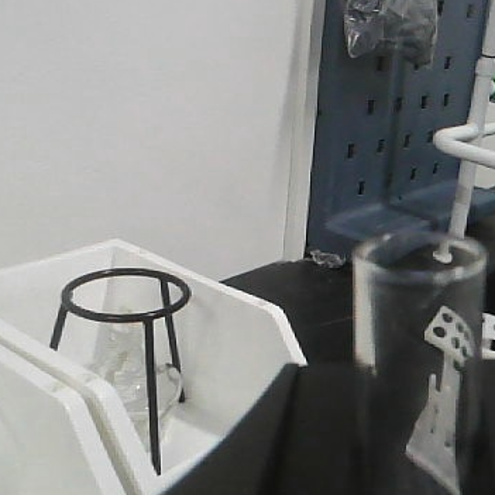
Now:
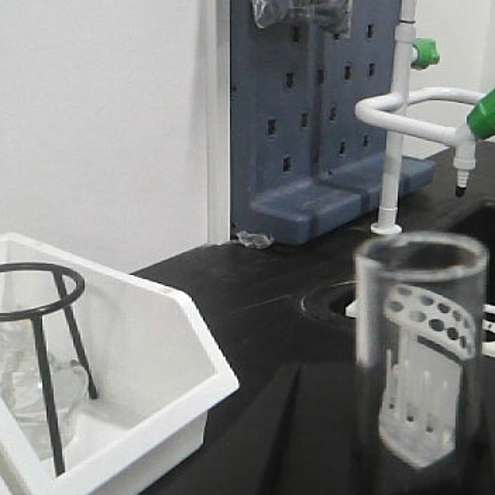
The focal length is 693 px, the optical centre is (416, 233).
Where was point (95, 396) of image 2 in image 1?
[182, 400]
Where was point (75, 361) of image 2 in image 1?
[170, 365]
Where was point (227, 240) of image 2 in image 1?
[301, 258]
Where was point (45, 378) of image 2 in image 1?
[151, 378]
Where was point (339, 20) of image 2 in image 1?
[423, 52]
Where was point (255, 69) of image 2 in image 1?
[341, 96]
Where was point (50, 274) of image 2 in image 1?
[156, 280]
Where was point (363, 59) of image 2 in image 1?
[439, 90]
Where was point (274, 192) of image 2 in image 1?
[348, 214]
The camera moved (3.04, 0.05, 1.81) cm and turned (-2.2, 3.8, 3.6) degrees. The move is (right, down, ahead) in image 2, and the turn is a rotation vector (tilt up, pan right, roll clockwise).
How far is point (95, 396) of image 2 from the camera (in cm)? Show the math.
Same point in image 1: (182, 400)
Lens distortion: small
With the camera's turn undone = (182, 400) rotated by (2.2, -3.8, -3.6) degrees = (142, 392)
Parallax in x = 142 - 95 = 47 px
Pixels from centre = 142 - 416 = -274 px
Depth = (focal length * move right - pixels from centre * move ahead) / parallax = (693 * 3.04 - (-274) * 1.81) / 47 = (2106.72 - (-495.94)) / 47 = 2602.66 / 47 = 55.4 cm
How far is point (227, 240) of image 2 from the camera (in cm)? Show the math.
Same point in image 1: (301, 258)
Lens distortion: small
With the camera's turn undone = (301, 258) rotated by (2.2, -3.8, -3.6) degrees = (254, 240)
Parallax in x = 254 - 227 = 27 px
Pixels from centre = 254 - 416 = -162 px
Depth = (focal length * move right - pixels from centre * move ahead) / parallax = (693 * 3.04 - (-162) * 1.81) / 27 = (2106.72 - (-293.22)) / 27 = 2399.94 / 27 = 88.9 cm
